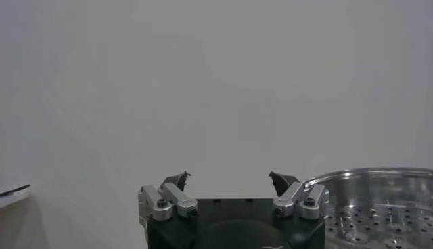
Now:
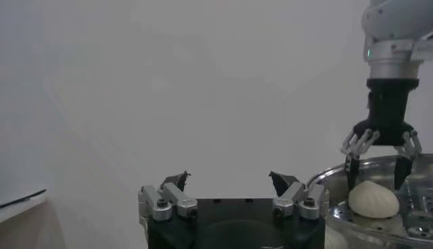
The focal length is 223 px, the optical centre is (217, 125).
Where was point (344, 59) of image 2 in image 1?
[334, 70]
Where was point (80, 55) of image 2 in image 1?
[73, 51]
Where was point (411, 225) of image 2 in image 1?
[387, 237]
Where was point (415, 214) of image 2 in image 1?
[392, 226]
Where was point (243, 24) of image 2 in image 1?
[238, 31]
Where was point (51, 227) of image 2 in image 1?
[34, 223]
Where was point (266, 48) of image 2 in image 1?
[259, 55]
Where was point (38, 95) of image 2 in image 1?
[28, 89]
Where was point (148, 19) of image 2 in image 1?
[144, 20]
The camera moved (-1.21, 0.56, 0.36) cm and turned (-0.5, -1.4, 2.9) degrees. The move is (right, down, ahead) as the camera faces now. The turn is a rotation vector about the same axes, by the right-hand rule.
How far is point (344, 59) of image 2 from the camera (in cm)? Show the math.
Same point in image 1: (334, 70)
Lens distortion: small
Without the rotation = (334, 70) rotated by (0.5, 1.4, -2.9) degrees = (338, 61)
Disparity in x = 338 − 344 = -6 px, too small to triangulate
Estimated depth ≈ 59.4 cm
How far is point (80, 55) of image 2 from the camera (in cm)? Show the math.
Same point in image 1: (73, 51)
Lens distortion: small
Without the rotation = (73, 51) rotated by (0.5, 1.4, -2.9) degrees = (77, 57)
Disparity in x = 77 − 80 = -3 px, too small to triangulate
Estimated depth ≈ 61.0 cm
